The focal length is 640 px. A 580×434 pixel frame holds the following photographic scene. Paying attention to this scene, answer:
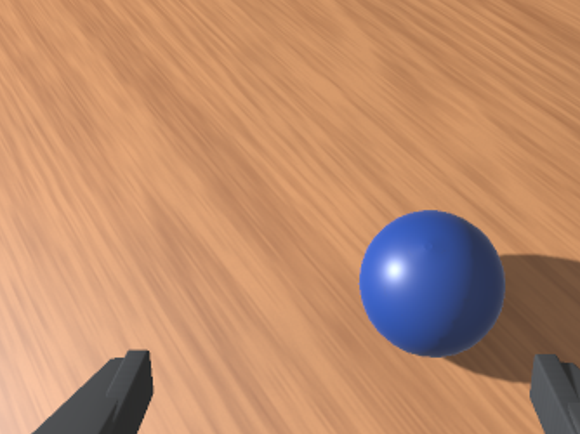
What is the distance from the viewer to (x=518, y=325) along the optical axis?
200 mm

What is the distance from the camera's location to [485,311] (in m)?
0.174

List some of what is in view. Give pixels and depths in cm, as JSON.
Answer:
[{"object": "ball", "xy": [431, 283], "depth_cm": 17.0}]

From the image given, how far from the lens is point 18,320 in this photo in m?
0.242

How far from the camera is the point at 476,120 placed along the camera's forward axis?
0.809 feet

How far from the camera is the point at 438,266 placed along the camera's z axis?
0.560 ft

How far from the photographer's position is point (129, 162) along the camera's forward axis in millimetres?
273

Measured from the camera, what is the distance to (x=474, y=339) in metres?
0.179
